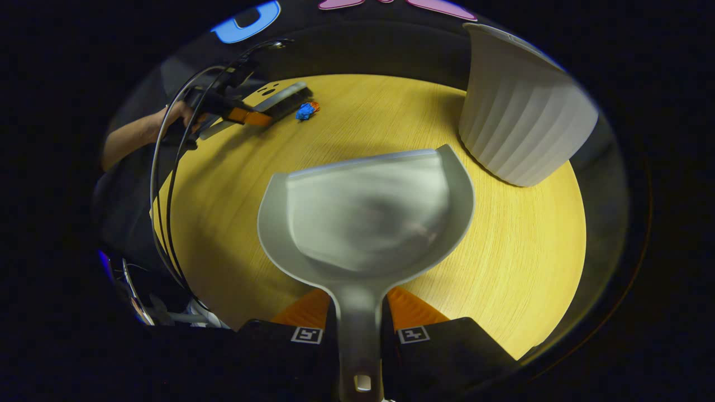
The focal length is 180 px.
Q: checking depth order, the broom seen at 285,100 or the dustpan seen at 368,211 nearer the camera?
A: dustpan
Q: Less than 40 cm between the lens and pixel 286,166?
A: yes
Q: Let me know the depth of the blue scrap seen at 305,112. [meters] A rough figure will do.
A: 0.27
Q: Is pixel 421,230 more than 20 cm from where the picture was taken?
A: no
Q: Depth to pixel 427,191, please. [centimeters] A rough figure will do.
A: 16
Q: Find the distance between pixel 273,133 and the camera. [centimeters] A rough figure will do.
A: 29
